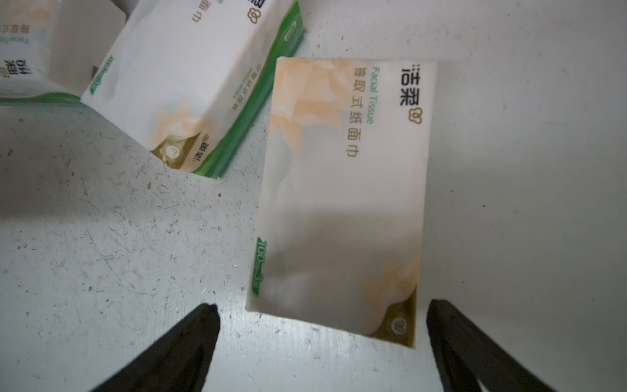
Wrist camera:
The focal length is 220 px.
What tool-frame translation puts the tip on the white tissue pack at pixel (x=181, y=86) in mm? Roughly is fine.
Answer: 88 mm left, 82 mm up, 88 mm forward
